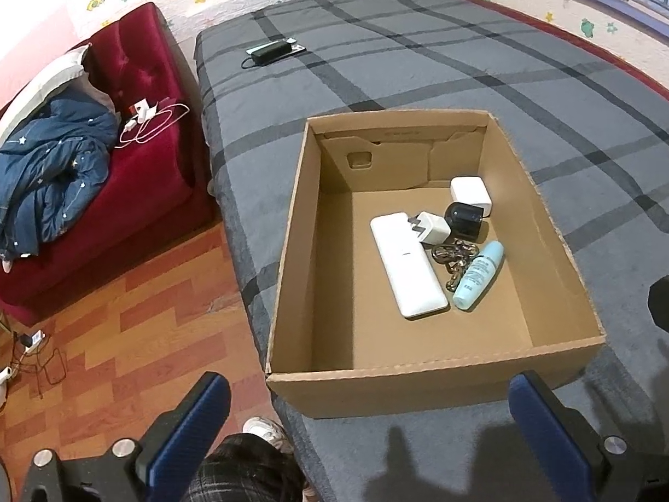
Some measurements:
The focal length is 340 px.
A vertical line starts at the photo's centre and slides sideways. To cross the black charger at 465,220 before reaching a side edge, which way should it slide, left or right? Right
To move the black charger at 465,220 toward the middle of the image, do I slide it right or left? Left
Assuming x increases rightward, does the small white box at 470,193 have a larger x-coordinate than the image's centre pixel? Yes
